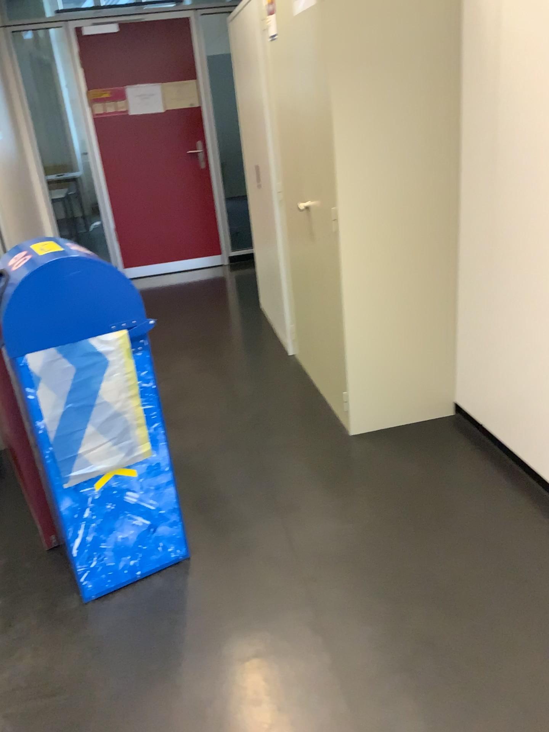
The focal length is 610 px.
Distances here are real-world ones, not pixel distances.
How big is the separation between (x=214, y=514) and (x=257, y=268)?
2.28m

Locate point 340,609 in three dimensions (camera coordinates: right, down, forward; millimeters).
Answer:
(198, 741, 1797)

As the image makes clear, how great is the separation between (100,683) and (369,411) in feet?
4.98

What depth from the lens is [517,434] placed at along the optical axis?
7.41 feet

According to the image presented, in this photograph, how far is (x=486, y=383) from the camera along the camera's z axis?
2459mm

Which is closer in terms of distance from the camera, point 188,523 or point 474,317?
point 188,523

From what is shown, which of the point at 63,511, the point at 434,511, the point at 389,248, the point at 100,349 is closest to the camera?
the point at 100,349

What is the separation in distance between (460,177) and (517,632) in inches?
63.8

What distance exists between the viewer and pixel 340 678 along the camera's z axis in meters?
1.59

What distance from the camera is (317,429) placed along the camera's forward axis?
280 cm

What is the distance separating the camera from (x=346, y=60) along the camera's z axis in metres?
2.13

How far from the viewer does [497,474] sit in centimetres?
234

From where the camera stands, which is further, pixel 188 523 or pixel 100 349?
pixel 188 523

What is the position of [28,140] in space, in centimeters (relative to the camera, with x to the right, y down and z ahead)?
(-181, -161, 450)

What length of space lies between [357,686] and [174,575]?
715mm

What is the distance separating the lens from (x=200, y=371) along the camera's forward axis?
3.50 meters

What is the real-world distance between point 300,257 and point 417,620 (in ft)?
6.14

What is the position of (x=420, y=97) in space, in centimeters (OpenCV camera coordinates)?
(54, -96, 224)

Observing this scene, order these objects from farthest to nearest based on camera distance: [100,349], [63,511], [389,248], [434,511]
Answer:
[389,248], [434,511], [63,511], [100,349]

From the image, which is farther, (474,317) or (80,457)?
(474,317)

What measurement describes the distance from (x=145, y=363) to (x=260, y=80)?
2.05m

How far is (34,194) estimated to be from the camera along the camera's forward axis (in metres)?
4.45

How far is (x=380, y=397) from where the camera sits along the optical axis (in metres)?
2.69
